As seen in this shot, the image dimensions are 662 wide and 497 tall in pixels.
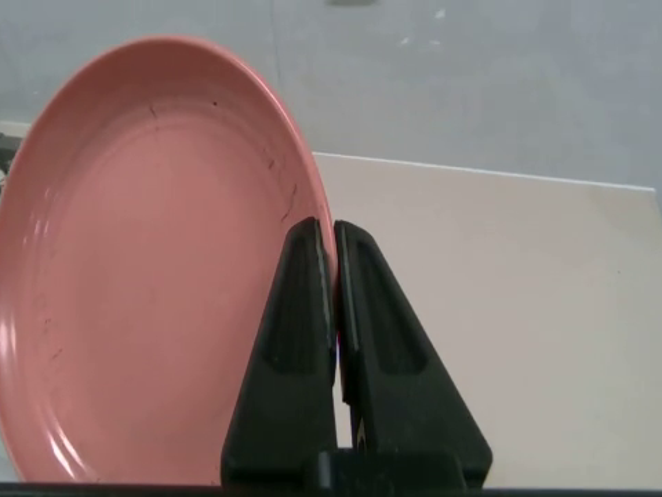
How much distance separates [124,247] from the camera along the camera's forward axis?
0.18 metres

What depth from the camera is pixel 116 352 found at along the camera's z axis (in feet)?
0.58

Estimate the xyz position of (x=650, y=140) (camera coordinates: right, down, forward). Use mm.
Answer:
(469, -160, 696)

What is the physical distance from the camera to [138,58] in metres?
0.16

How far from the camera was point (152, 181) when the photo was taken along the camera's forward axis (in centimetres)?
17.7

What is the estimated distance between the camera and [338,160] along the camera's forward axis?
33.97 inches

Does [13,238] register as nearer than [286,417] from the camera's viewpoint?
No

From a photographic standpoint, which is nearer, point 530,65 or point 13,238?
point 13,238

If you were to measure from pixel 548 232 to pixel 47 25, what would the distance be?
1086 mm

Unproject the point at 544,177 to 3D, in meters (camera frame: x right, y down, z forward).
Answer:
(0.344, -0.115, 0.755)

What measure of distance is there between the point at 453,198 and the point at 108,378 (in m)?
0.62

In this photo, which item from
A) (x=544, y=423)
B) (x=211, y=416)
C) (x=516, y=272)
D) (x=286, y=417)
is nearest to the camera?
(x=286, y=417)

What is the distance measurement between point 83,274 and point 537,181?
2.280 feet

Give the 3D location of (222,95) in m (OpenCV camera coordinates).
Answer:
(-0.039, -0.054, 0.157)

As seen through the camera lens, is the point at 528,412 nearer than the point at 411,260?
Yes

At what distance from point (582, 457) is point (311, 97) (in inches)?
27.01

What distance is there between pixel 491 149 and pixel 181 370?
72.0 centimetres

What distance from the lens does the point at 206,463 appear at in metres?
0.15

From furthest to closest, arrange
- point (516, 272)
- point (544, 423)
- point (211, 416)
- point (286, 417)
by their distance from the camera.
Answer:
point (516, 272), point (544, 423), point (211, 416), point (286, 417)

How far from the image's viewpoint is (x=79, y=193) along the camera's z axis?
0.19m

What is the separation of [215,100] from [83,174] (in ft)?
0.25

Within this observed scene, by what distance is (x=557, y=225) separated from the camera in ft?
2.06

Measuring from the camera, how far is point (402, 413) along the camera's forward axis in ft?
0.24
